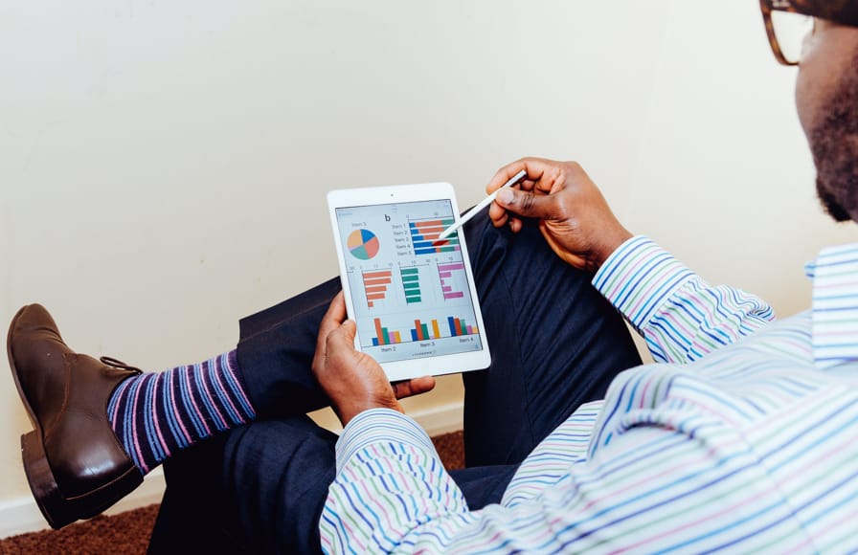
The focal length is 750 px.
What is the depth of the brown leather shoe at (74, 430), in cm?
80.4
